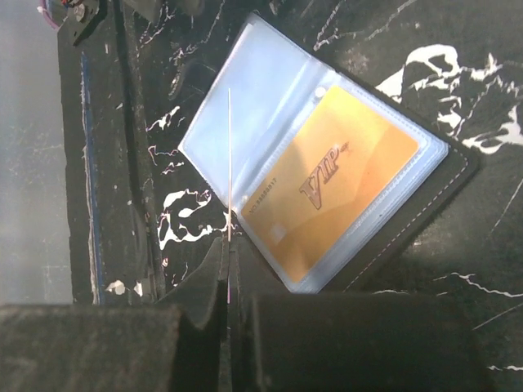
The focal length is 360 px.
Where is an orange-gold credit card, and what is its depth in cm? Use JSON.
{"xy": [348, 151], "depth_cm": 16.3}
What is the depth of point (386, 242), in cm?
15.8
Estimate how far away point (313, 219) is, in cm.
17.2
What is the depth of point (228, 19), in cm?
23.9
